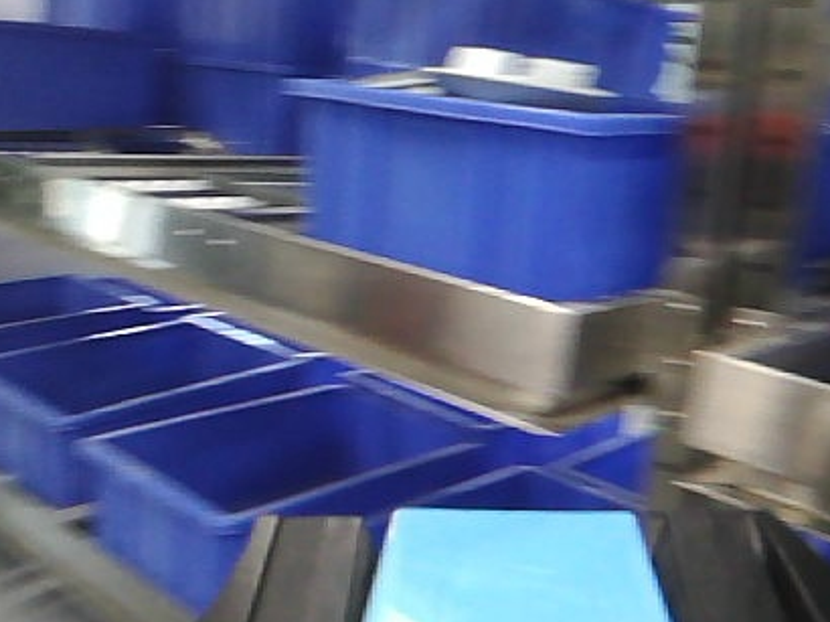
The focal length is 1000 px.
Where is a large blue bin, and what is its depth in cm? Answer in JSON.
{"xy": [270, 458], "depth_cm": 179.8}
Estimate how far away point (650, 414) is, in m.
0.800
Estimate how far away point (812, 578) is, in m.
0.101
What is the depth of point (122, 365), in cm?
213.1
